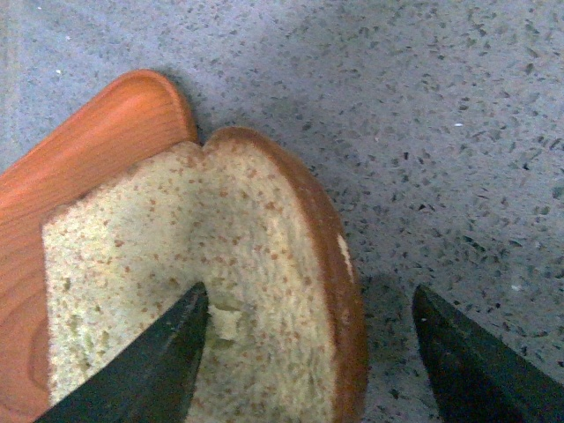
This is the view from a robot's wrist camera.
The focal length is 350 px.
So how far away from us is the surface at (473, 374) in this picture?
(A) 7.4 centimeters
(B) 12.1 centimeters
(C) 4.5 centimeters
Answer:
(A)
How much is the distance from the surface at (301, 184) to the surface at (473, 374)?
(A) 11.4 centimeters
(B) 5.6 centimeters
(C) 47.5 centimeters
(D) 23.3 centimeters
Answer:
(B)
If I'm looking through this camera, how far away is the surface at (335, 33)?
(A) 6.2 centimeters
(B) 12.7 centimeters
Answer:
(B)
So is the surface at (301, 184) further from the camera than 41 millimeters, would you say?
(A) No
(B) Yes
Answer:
(B)
